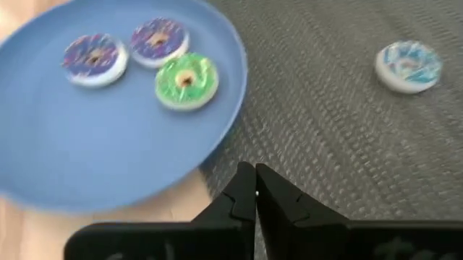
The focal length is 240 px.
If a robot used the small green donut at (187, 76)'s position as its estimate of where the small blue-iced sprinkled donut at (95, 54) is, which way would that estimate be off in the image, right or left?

right

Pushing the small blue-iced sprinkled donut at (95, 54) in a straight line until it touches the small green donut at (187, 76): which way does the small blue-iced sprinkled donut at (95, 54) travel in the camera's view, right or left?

right

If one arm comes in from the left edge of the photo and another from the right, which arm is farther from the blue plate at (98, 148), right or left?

right

